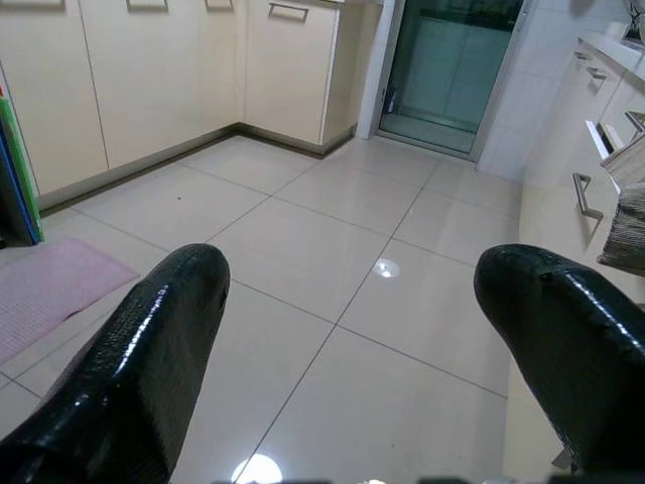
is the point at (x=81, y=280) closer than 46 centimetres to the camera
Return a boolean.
False
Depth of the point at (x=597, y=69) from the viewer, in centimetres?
Approx. 111.5 centimetres.
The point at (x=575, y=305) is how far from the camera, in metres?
Approx. 0.071 metres.
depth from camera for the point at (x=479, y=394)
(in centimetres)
Approx. 95.3 centimetres.
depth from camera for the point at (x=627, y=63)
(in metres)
Approx. 0.831 metres.
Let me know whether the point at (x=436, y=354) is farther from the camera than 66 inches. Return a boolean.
False
